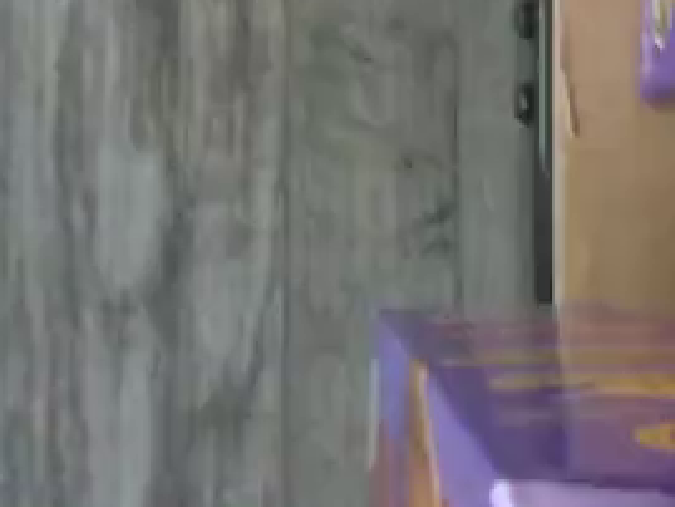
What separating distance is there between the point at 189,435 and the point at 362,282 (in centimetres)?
6.2

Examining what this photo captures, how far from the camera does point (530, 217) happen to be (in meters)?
0.415

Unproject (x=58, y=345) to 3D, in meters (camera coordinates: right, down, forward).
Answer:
(-0.075, 0.025, 0.409)

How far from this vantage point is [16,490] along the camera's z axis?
40.8cm

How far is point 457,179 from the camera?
1.358 feet

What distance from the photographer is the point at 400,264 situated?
0.413 m

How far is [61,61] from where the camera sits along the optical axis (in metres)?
0.410

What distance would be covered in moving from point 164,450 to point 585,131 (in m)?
0.146

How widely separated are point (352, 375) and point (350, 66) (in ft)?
0.277

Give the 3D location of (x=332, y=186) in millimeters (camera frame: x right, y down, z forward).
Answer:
(-1, -18, 413)

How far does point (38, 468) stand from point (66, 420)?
14 mm

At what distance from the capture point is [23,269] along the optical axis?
409mm

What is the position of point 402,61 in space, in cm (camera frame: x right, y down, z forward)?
(1.8, -5.3, 41.4)

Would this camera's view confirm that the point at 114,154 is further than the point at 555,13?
Yes

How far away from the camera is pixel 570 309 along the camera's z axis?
331mm

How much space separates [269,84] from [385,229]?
0.167 feet

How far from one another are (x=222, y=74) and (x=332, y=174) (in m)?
0.041

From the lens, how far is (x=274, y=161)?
41.2 centimetres

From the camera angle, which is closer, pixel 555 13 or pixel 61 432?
pixel 555 13

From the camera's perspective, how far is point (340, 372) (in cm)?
41.2
